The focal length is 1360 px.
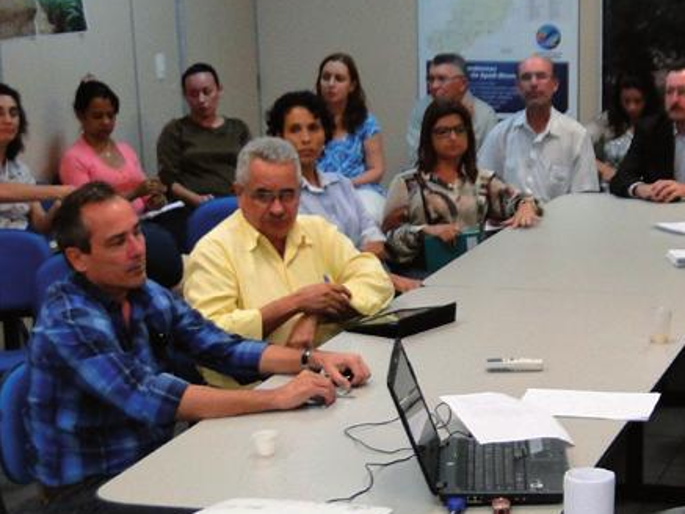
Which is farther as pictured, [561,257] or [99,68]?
[99,68]

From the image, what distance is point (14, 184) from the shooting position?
636 centimetres

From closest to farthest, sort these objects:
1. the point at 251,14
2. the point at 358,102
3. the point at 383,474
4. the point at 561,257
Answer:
1. the point at 383,474
2. the point at 561,257
3. the point at 358,102
4. the point at 251,14

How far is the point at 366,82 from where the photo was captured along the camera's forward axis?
925 cm

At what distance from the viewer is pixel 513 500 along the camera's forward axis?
268cm

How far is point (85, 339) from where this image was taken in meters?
3.32

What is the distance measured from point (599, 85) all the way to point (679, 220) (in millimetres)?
2996

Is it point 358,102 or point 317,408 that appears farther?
point 358,102

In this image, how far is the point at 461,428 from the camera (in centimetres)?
312

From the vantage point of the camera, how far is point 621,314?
4200 mm

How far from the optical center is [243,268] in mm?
4268

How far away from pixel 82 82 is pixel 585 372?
14.5 ft

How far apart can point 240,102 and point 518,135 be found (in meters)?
2.81

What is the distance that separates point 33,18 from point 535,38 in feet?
10.7

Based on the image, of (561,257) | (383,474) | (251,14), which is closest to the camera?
(383,474)

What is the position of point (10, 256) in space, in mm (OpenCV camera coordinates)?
(-1340, -5, 5707)

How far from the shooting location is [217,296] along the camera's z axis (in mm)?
4172

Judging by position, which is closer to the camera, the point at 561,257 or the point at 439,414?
the point at 439,414

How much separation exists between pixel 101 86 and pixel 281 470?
4453 mm

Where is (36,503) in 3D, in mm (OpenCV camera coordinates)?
(-1091, 888, 5060)

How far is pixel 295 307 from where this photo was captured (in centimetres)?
414

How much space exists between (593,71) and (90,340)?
597 centimetres

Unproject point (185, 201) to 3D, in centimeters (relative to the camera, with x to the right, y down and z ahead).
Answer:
(-83, -30, 742)
